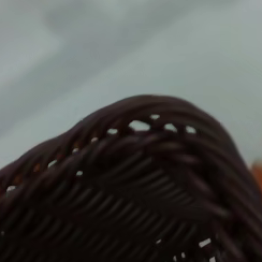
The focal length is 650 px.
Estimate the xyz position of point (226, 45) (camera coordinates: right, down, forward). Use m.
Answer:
(0.087, -0.079, 0.591)

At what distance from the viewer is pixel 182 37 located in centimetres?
61.3

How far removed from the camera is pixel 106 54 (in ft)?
2.05

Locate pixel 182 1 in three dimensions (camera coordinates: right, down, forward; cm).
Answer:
(5.2, -13.0, 64.5)

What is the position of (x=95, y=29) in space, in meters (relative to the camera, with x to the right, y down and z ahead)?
(-0.036, -0.102, 0.651)

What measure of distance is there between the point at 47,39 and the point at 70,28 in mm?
25

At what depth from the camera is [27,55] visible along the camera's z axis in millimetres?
653

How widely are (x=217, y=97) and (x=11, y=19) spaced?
260 mm

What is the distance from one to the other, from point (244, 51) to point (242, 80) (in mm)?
36

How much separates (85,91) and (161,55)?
3.11 inches

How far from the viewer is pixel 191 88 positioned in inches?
22.48

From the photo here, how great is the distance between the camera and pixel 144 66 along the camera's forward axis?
0.60 m

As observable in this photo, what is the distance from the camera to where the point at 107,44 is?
63.3 centimetres

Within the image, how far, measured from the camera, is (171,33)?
0.62m

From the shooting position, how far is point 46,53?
64.8 cm

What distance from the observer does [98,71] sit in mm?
613

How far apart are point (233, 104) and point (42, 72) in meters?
0.20

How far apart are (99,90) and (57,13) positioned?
5.12 inches
